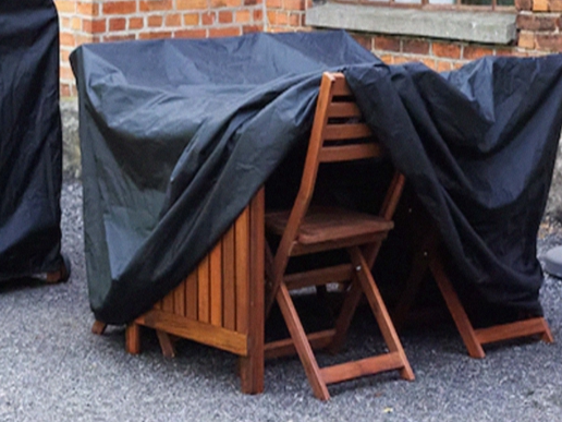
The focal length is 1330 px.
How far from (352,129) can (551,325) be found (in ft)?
5.55

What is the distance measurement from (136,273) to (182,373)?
1.50 feet

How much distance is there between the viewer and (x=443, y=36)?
8.23 m

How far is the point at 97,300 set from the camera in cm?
550

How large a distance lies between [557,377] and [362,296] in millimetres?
1035

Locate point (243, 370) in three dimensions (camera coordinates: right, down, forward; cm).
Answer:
(-14, 60, 503)

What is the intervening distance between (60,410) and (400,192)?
5.03 feet

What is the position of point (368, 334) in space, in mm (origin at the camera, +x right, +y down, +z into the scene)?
(386, 542, 5865)

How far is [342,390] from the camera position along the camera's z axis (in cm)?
509

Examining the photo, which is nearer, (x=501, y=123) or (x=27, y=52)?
(x=501, y=123)

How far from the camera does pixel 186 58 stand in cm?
588

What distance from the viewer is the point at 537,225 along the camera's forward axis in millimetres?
5601

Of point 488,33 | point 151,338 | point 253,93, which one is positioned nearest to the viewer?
point 253,93

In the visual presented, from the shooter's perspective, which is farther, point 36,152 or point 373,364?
point 36,152

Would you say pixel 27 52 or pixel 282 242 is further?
pixel 27 52

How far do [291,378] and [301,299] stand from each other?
1.08 metres

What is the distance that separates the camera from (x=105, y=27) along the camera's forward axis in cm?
923

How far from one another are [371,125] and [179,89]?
1.12 meters

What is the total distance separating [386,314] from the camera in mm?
5200

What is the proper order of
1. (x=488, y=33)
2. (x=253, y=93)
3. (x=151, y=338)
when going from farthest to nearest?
1. (x=488, y=33)
2. (x=151, y=338)
3. (x=253, y=93)

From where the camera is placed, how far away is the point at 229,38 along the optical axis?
20.1 feet

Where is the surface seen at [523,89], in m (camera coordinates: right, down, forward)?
(0.99, -0.49, 5.43)

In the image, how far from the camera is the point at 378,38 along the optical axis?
8.80 metres
